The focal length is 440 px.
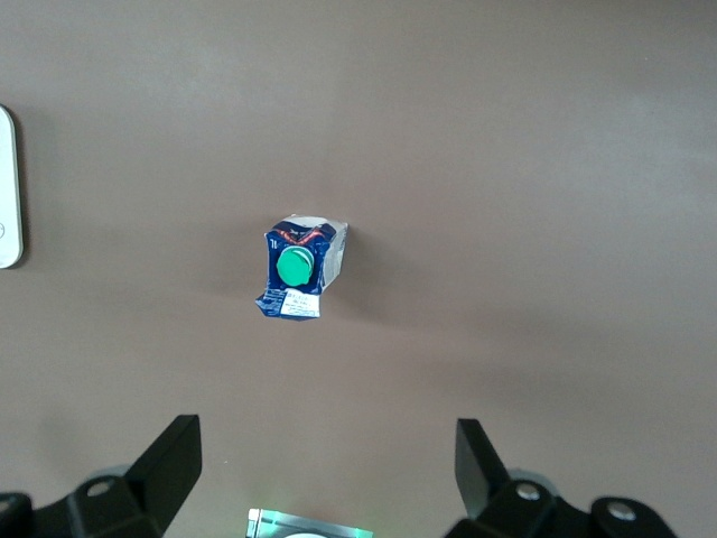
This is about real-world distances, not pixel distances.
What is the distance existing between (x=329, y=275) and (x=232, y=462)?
1.227ft

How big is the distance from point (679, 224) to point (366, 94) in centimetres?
43.7

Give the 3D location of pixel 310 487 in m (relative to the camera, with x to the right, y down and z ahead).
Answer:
(-0.078, 0.335, 0.669)

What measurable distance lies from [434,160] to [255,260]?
270 millimetres

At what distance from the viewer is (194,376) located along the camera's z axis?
2.077ft

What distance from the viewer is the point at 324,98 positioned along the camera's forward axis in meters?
0.539

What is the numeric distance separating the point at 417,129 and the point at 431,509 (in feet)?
1.850

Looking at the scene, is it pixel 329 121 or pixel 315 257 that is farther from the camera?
pixel 329 121

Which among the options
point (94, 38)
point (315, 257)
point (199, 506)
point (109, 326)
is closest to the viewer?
point (315, 257)

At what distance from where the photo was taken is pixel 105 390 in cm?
64.4

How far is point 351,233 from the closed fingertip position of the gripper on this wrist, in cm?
42.7

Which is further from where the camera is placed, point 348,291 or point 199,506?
point 199,506

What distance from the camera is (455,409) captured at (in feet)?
2.064

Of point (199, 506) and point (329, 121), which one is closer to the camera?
point (329, 121)

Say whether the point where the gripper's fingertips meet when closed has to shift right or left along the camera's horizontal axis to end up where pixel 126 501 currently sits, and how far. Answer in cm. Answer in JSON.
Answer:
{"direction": "left", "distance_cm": 4.6}

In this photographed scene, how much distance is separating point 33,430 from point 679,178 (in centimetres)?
98.9

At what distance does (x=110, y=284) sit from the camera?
60.6 cm

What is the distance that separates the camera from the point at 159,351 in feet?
2.054

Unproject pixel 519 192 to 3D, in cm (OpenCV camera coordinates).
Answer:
(20.3, -10.1, 55.6)

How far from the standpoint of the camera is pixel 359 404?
24.92 inches

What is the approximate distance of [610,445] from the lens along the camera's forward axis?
632mm

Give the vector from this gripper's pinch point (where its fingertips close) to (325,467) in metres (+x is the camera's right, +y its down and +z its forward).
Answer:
(-0.044, 0.242, 0.496)

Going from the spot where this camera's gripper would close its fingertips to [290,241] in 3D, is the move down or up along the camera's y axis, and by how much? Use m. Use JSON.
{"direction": "up", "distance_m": 0.086}

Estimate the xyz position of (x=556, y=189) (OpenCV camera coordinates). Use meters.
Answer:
(0.250, -0.104, 0.553)

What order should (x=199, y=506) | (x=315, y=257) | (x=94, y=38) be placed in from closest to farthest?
(x=315, y=257)
(x=94, y=38)
(x=199, y=506)

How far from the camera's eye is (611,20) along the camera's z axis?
1.664 feet

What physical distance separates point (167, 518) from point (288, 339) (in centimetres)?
49.4
